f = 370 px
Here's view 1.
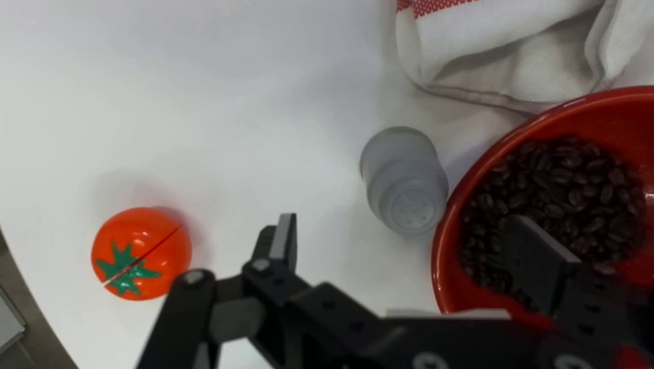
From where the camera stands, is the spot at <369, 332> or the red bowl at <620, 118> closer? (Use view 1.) spot at <369, 332>
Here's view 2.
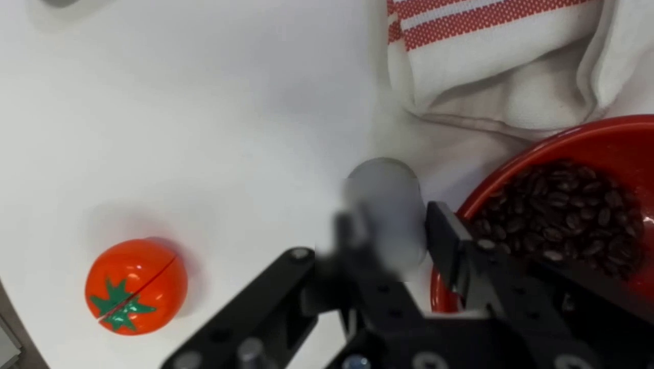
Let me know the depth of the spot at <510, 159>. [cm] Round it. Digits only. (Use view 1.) 21
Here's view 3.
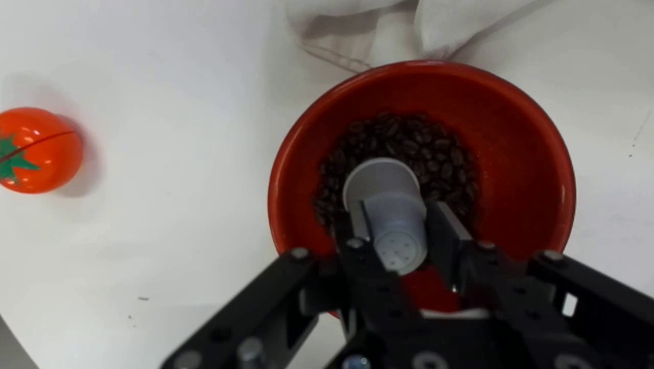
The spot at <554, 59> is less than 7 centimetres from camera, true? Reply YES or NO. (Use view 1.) NO.
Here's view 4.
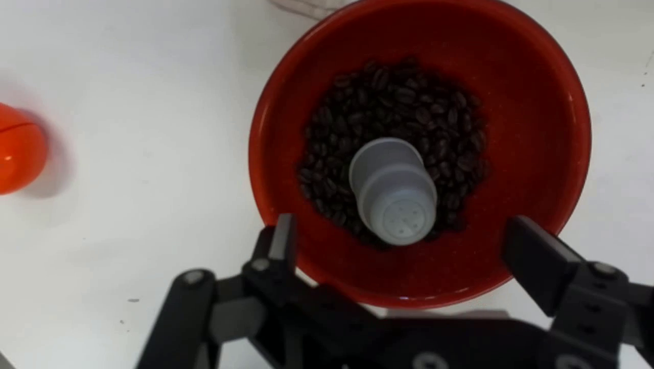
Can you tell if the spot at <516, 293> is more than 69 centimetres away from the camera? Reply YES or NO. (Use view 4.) NO.
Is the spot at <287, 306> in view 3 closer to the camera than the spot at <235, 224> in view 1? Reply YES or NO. YES.
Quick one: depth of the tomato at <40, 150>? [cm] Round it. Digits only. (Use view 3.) 24
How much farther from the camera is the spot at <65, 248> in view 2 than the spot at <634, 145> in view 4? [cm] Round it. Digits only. 3
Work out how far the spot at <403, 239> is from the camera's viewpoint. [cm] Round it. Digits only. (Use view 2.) 16
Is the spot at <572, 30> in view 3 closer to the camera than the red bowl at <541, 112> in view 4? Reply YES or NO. NO.
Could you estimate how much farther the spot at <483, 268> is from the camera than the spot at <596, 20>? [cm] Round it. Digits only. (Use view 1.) 7
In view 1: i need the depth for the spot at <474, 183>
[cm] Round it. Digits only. 17
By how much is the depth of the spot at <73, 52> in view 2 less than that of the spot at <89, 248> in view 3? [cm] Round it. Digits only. 9
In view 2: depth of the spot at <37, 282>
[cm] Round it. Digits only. 28
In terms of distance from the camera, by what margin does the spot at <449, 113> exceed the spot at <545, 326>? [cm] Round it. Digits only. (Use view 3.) 14
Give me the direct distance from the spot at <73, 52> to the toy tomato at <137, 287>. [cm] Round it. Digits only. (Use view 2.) 14
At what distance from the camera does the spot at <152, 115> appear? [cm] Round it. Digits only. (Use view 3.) 27
